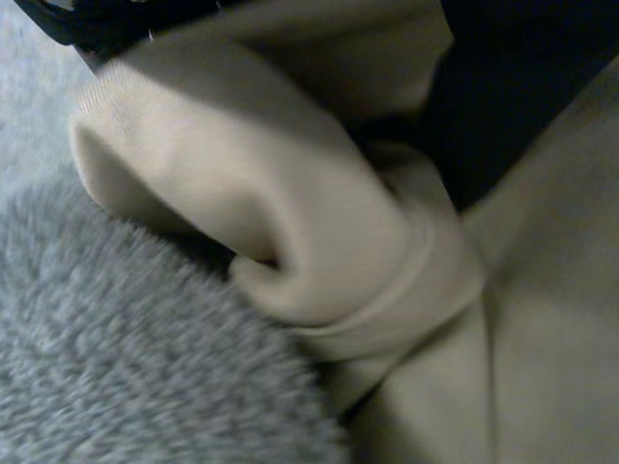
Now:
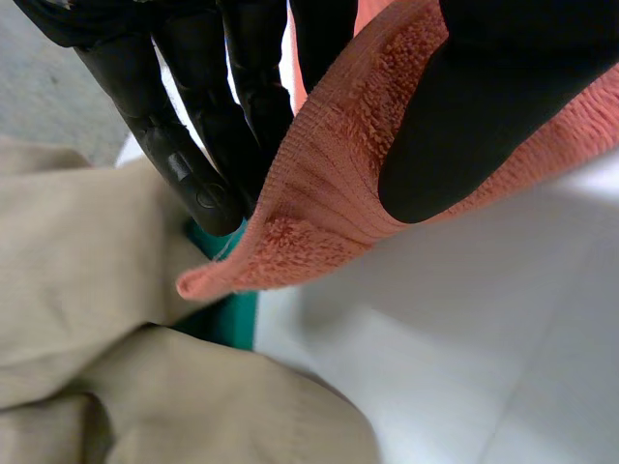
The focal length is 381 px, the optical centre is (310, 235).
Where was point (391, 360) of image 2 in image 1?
out of view
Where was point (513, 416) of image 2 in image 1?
out of view
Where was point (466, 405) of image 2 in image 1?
out of view
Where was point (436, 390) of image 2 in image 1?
out of view
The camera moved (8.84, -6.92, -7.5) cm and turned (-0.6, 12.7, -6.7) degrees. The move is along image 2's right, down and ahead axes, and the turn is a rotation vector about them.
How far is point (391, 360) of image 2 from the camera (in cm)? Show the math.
Same point in image 1: out of view, so can't triangulate
Depth by eye ≈ 13.9 cm
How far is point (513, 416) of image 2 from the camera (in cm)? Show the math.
Same point in image 1: out of view, so can't triangulate
Depth by eye ≈ 11.0 cm
